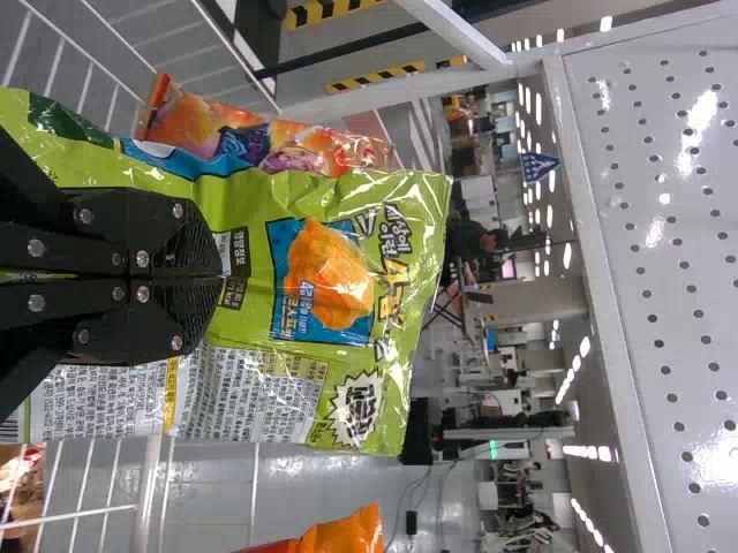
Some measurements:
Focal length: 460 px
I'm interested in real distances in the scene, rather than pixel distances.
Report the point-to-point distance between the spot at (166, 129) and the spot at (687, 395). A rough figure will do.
42cm
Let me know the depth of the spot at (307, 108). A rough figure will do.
45cm
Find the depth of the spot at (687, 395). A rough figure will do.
26cm
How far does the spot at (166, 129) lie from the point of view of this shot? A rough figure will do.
37cm
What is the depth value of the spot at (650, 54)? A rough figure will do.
35cm
